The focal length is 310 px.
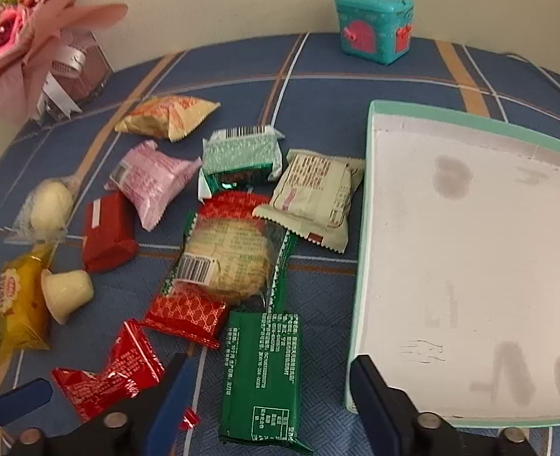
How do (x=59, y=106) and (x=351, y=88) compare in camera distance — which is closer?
(x=351, y=88)

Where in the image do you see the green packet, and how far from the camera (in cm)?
(263, 375), 14.3 cm

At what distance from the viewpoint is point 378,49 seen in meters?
0.313

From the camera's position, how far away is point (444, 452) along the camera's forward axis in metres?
0.053

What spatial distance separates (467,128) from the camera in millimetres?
225

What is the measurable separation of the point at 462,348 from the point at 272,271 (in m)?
0.125

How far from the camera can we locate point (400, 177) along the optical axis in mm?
224

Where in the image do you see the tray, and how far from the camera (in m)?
(511,268), 0.170 m

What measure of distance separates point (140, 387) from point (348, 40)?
0.407 metres

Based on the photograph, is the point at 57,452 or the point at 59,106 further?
the point at 59,106

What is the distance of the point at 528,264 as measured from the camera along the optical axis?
0.550 ft

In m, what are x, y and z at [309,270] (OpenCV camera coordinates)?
(0.019, 0.027, 0.198)

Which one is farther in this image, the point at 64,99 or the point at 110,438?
the point at 64,99

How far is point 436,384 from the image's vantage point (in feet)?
0.470

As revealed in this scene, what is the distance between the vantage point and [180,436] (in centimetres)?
15.0

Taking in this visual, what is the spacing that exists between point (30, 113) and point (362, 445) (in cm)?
54.5

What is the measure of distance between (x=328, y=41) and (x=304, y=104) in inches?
6.90

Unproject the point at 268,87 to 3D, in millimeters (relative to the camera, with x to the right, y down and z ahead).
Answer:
(-12, -157, 321)

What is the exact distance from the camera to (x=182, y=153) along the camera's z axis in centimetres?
28.7
